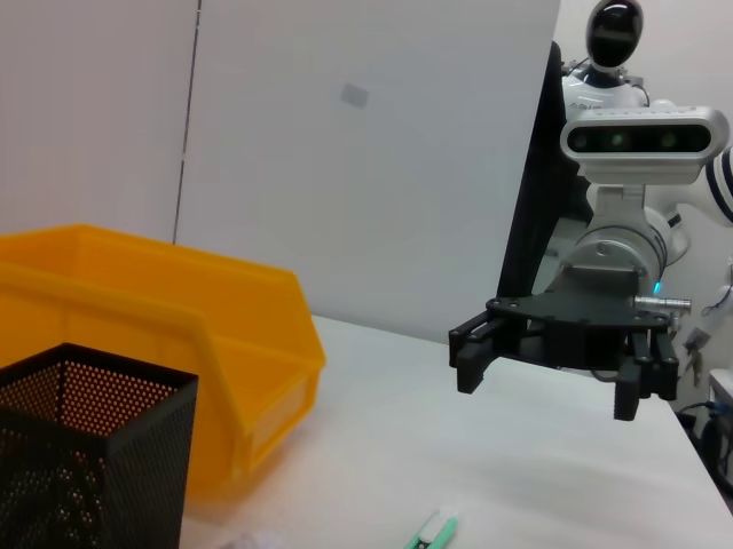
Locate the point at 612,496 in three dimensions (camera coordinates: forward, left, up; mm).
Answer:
(507, -182, -158)

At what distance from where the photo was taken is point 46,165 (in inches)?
24.04

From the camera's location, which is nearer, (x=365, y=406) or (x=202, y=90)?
(x=365, y=406)

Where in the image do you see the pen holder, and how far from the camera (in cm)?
(80, 447), 25.4 cm

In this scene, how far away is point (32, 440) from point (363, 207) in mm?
582

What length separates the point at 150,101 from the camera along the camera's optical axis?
29.20 inches

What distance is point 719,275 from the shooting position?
243.9 centimetres

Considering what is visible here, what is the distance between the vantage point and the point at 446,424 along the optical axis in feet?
1.907

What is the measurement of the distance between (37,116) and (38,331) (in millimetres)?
256

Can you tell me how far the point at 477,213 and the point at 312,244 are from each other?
0.642ft

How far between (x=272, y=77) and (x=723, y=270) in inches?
84.12

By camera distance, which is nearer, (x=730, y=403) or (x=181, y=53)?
(x=181, y=53)

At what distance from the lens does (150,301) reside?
379 mm

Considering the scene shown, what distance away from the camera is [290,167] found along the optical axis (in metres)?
0.813

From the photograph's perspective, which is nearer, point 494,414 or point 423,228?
point 494,414

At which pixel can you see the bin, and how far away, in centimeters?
(173, 332), 37.9 centimeters

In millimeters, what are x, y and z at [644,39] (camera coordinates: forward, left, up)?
(2373, -962, 803)

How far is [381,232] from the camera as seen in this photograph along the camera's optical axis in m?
0.811

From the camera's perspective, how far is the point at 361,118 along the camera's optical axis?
0.789 metres
